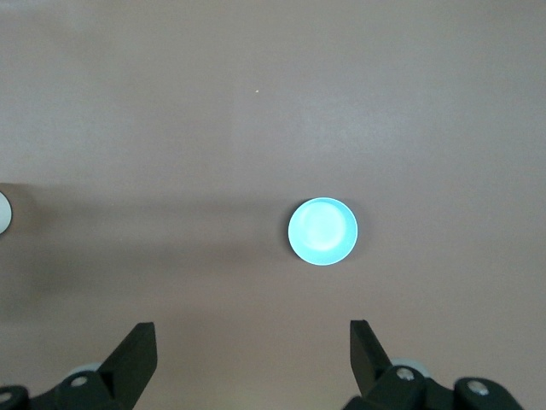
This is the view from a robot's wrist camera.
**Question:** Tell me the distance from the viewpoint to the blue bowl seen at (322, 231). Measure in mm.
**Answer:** 609 mm

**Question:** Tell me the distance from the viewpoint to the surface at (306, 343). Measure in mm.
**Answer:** 653 mm

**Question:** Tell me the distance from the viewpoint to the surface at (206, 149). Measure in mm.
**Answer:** 610 mm

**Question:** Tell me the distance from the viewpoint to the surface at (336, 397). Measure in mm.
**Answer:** 666 mm

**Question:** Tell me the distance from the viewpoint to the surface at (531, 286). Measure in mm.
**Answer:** 622 mm

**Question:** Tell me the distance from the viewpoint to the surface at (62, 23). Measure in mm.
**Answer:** 588 mm

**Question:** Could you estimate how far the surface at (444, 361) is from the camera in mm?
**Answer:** 649 mm

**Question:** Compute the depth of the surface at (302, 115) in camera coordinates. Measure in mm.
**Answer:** 595 mm

